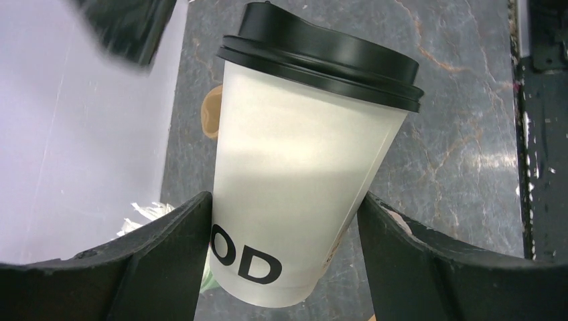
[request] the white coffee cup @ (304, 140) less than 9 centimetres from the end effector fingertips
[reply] Yes.
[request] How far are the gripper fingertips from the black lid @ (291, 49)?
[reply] 8.1 centimetres.
